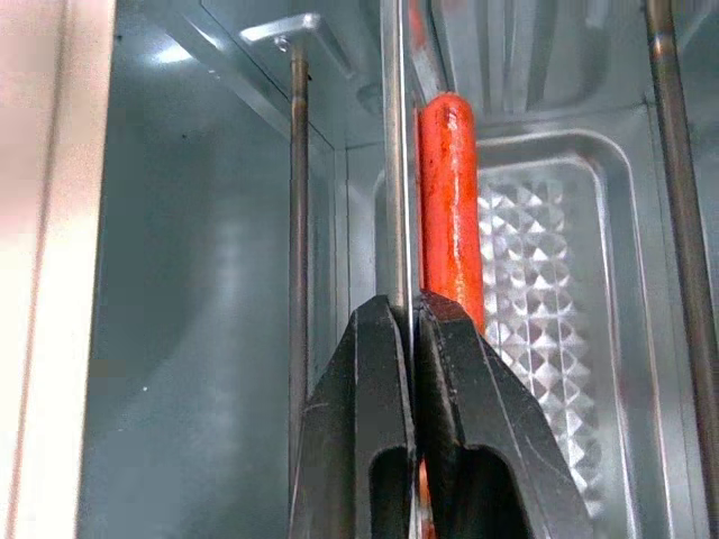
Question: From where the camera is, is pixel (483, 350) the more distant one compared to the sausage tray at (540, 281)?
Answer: No

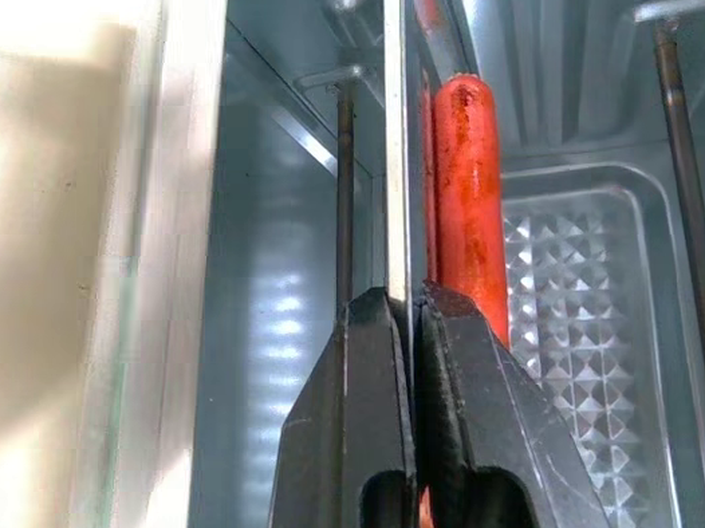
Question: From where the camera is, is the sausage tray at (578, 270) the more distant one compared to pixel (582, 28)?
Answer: Yes

